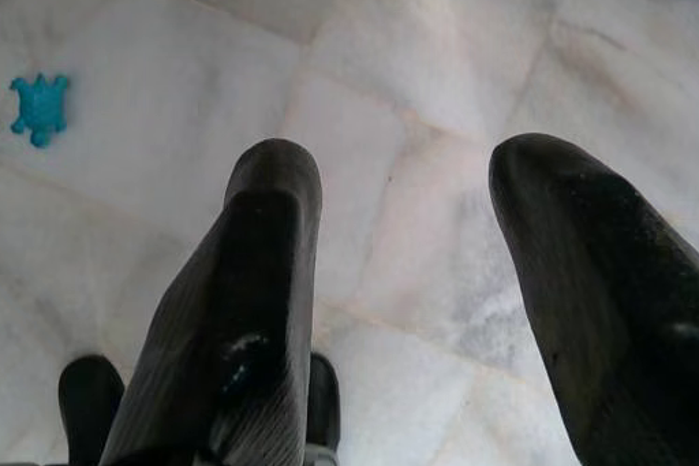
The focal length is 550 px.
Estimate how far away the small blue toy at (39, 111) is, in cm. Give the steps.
Actual span: about 9.3 cm
Edges: (39, 74), (39, 148)
Apparent span = 148 - 74 = 74 px
Distance = focal length * actual span / apparent span = 550 * 9.3 / 74 = 69.1 cm
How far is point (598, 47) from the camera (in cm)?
74.5
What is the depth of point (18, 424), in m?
0.618
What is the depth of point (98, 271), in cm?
64.9
